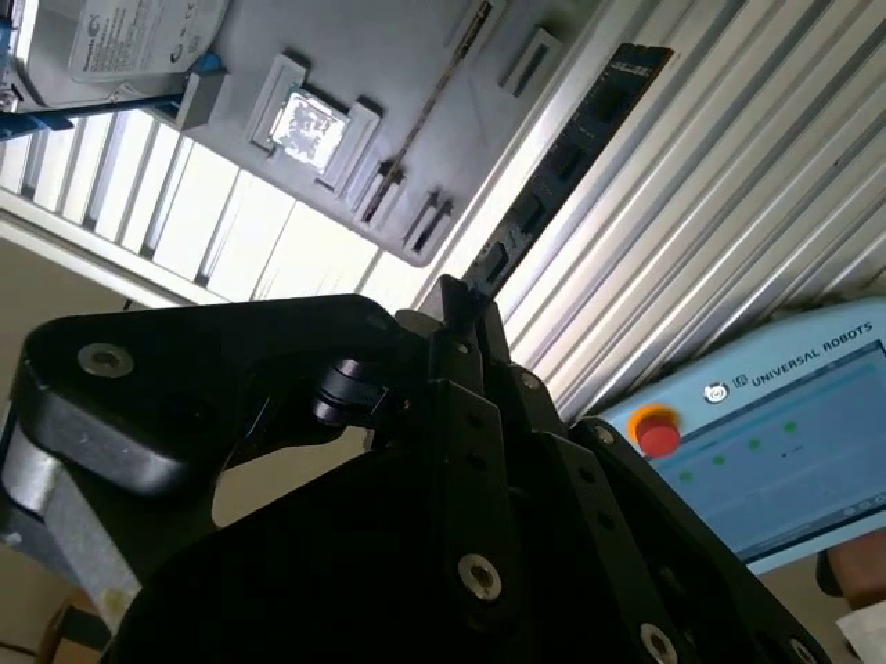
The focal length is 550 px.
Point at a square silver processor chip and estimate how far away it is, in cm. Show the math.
Pixel: (309, 127)
Edges: (280, 114), (337, 145)
Size in the image = sqrt((337 - 280)^2 + (145 - 114)^2) = 65 px
Actual size ≈ 3.6 cm
Distance from the camera = focal length * actual size / size in the image = 550 * 3.6 / 65 = 30.5 cm
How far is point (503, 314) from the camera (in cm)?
39.4
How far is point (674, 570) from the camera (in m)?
0.09
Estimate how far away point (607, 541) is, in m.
0.07
